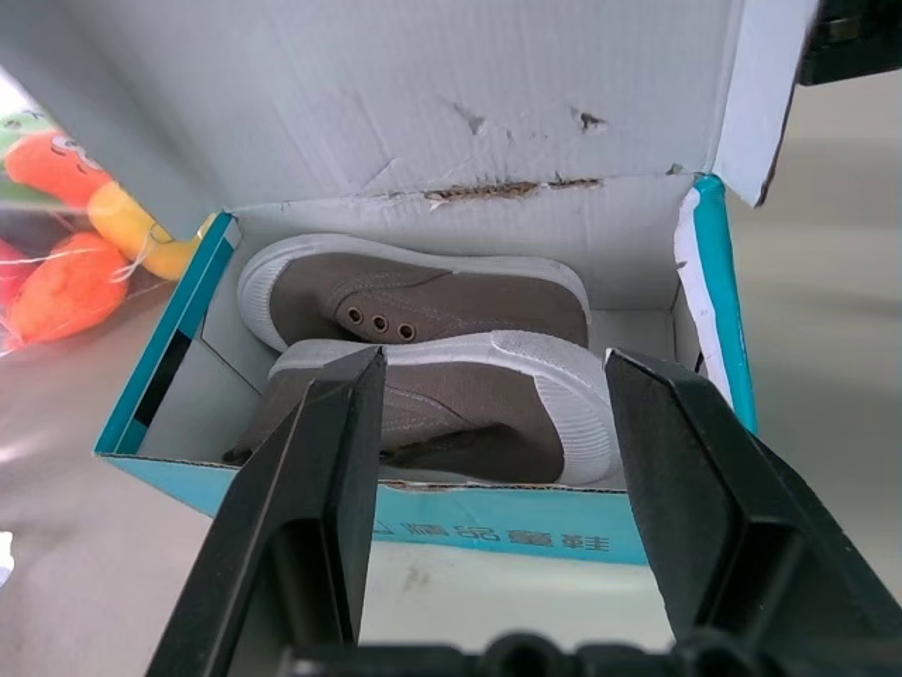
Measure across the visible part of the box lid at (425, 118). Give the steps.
Physical span ~ 23.2 cm
Edge pixels: (58, 118), (784, 118)
Span in pixels = 784 - 58 = 726 px
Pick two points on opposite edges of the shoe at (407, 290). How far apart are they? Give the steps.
Physical span ~ 15.2 cm
Edge pixels: (238, 293), (583, 288)
Span in pixels = sqrt((583 - 238)**2 + (293 - 288)**2) = 345 px
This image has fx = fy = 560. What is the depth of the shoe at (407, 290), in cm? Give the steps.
Distance = focal length * physical span / span in pixels = 560 * 15.2 / 345 = 24.7 cm
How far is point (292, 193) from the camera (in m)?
0.24
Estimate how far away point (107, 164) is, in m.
0.21
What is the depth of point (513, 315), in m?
0.21
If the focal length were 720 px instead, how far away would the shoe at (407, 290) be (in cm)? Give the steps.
Distance = focal length * physical span / span in pixels = 720 * 15.2 / 345 = 31.7 cm
